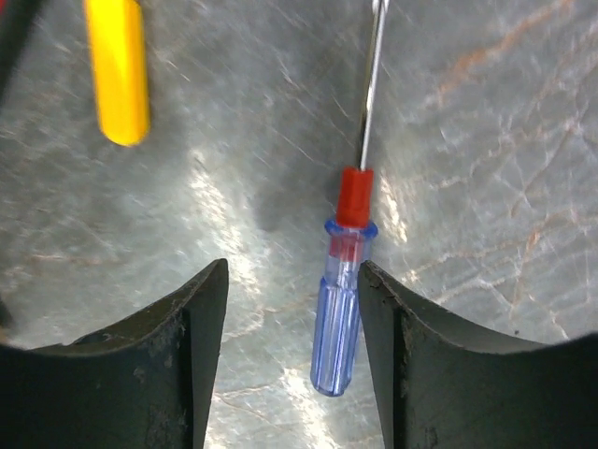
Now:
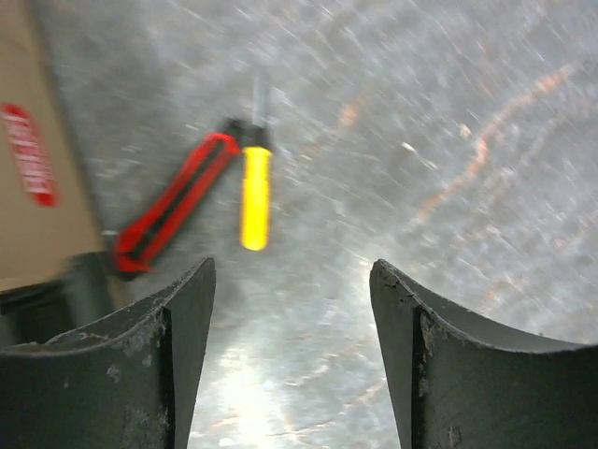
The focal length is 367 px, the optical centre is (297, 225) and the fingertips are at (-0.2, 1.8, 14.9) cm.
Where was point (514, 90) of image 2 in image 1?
out of view
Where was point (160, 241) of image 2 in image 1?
out of view
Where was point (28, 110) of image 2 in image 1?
out of view
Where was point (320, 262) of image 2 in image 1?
[250, 170]
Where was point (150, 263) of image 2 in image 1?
out of view
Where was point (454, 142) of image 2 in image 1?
out of view
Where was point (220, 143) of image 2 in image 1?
out of view
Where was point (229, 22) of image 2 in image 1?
out of view
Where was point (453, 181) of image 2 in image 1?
[525, 18]
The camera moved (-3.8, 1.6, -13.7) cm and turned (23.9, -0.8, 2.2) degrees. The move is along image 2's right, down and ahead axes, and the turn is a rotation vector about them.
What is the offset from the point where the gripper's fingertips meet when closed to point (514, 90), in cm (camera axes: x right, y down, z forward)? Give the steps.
Same point in image 1: out of view, so can't triangulate
Depth ~ 29.9 cm
Right of the camera ~ 17.9 cm
Down from the camera ~ -11.2 cm
Offset = (right, down, depth) - fingertips = (17.9, -11.2, 29.9) - (-0.2, 1.8, 14.9) = (18.1, -13.0, 15.0) cm
Between the fingers? no
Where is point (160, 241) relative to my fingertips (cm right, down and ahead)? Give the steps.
Same point in image 1: out of view, so can't triangulate
Depth ~ 29.7 cm
Right of the camera = (x - centre x) * depth / focal length = (160 - 297) * 29.7 / 367 = -11.1 cm
Down from the camera = (y - centre y) * depth / focal length = (241 - 225) * 29.7 / 367 = 1.3 cm
Offset = (right, down, depth) - fingertips = (-11.1, 1.3, 29.7) - (-0.2, 1.8, 14.9) = (-10.9, -0.5, 14.8) cm
Between the fingers? no
